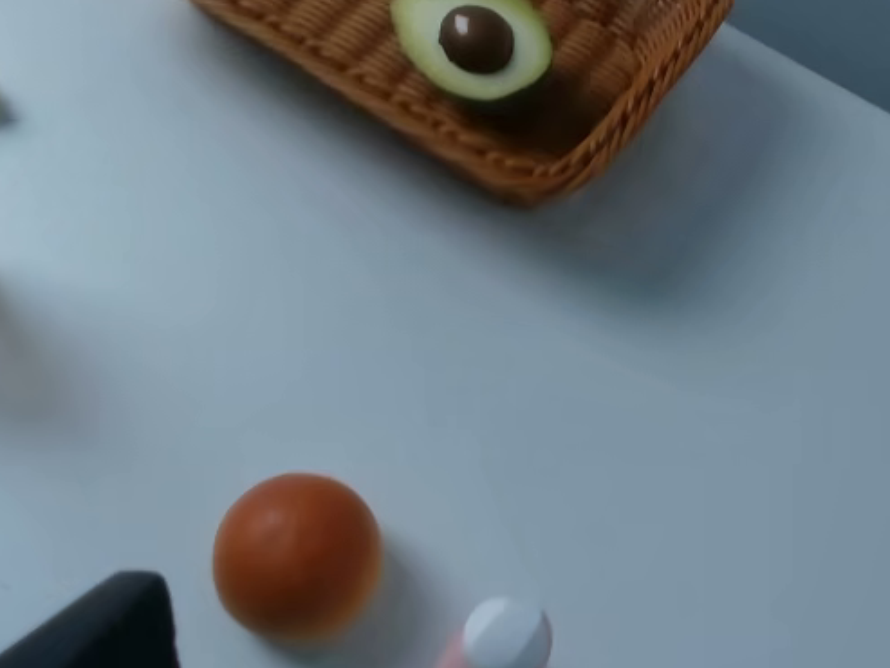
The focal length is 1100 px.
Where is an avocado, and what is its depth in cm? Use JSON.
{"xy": [472, 33], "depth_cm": 52.8}
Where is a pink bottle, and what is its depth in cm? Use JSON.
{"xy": [491, 665], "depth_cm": 35.1}
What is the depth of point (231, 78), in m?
0.565
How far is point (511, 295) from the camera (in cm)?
53.4
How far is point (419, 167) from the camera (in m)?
0.558
